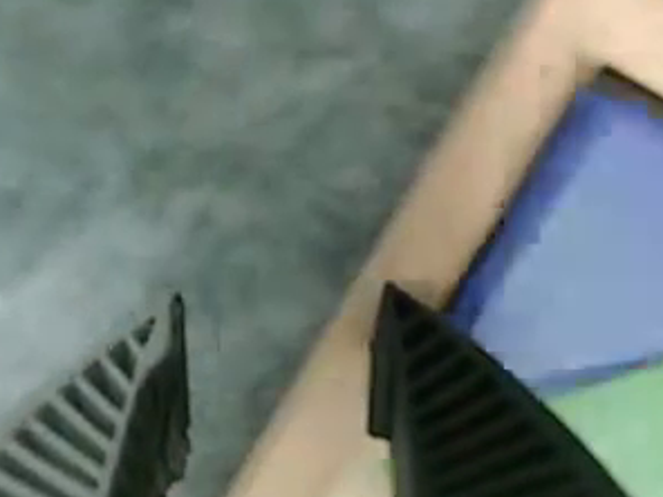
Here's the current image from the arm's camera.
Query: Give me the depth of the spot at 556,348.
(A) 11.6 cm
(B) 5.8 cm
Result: A
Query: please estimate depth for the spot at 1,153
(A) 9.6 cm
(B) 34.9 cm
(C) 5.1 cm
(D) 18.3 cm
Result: A
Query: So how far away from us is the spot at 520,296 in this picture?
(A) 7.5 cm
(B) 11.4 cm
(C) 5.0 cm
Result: B
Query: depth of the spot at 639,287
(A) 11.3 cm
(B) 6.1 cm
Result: A
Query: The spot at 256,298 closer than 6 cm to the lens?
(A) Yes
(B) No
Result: B
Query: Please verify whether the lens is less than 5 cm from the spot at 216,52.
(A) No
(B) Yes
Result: A
